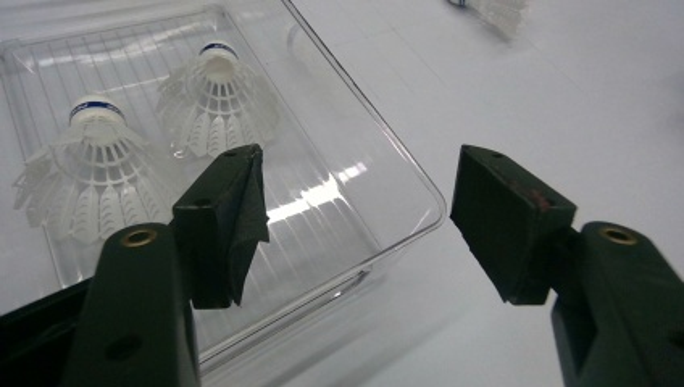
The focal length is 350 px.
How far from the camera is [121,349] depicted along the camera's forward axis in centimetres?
5.2
